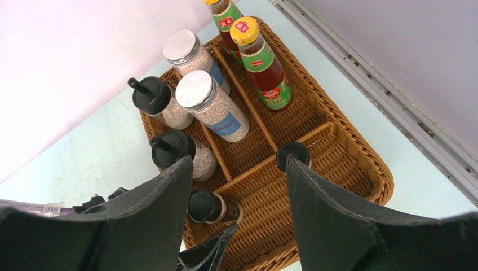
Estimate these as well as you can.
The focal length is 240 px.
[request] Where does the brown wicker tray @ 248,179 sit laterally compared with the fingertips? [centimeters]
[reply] It comes to 1.3 centimeters right.
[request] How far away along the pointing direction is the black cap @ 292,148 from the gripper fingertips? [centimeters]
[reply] Roughly 9.3 centimeters.
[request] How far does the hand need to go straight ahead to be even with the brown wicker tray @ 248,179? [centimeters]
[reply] Approximately 10.4 centimeters.
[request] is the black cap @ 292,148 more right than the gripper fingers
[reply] Yes
